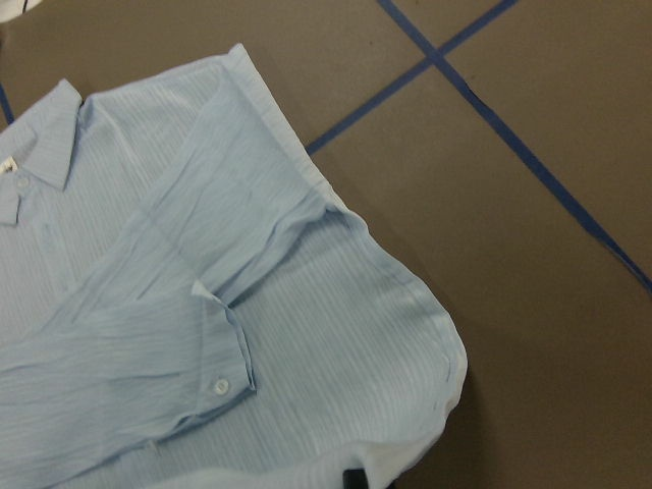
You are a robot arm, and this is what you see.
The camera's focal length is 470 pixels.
Along the camera's viewing axis, pixel 24,48 is 22.4 in out.
When pixel 293,338 and pixel 38,186 are compared by distance to the camera, the closer is pixel 293,338.
The distance between the lens and pixel 126,161 is 18.8 in.
Seen from the camera, pixel 35,430 lies at a depth of 16.7 in.
